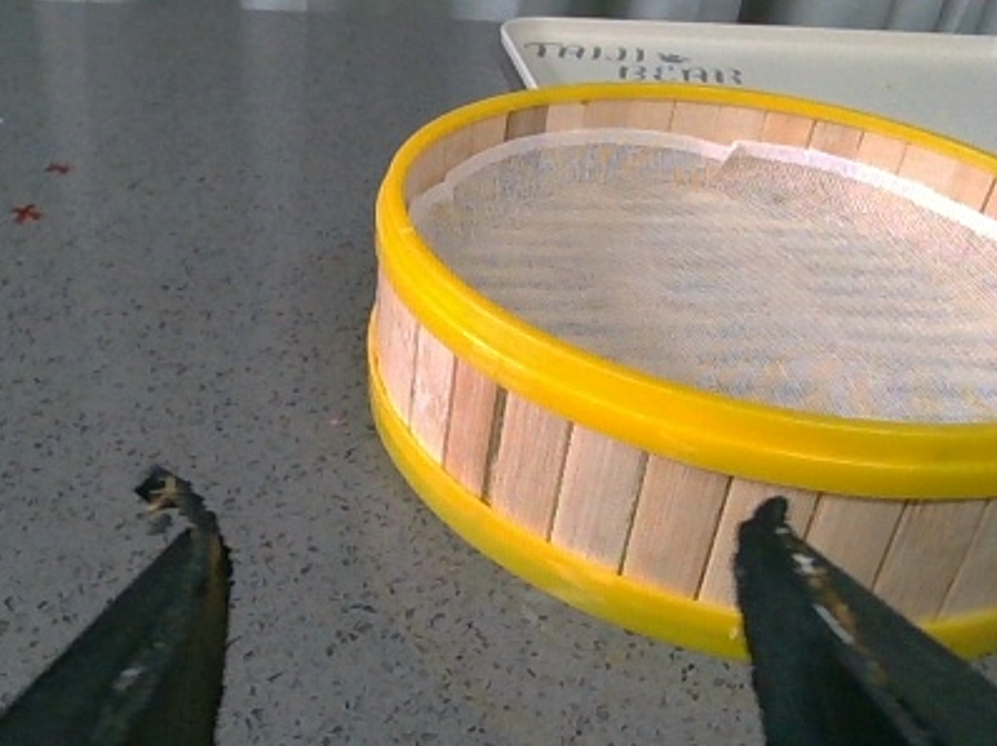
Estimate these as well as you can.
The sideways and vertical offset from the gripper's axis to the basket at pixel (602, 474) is 4.0 centimetres right and 6.8 centimetres down.
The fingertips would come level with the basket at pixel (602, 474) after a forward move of 10.1 centimetres.
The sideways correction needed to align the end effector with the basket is 4.0 centimetres right.
